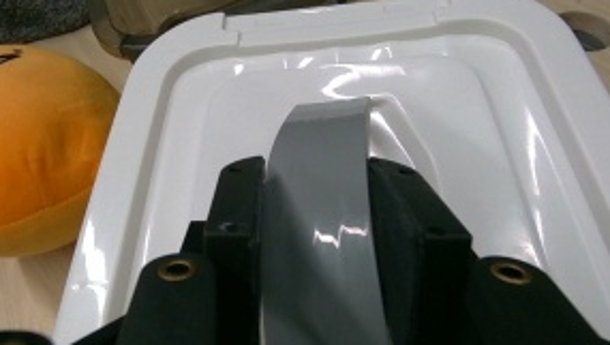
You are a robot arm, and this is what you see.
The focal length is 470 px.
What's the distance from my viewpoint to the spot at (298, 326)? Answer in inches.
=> The spot at (298, 326) sits 3.3 inches from the camera.
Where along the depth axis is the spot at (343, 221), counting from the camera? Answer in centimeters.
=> The spot at (343, 221) has a depth from the camera of 8.9 centimeters.
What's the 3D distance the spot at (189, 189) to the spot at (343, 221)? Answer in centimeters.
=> The direct distance between the spot at (189, 189) and the spot at (343, 221) works out to 8.3 centimeters.
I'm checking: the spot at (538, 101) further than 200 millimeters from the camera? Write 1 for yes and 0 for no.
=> 0
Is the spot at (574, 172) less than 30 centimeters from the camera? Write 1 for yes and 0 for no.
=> 1
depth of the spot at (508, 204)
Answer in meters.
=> From the lens, the spot at (508, 204) is about 0.130 meters away.
